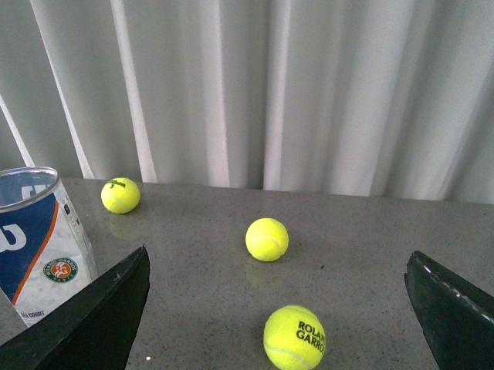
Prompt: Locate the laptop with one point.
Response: not in view

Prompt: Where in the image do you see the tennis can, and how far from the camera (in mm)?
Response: [38, 243], 259 mm

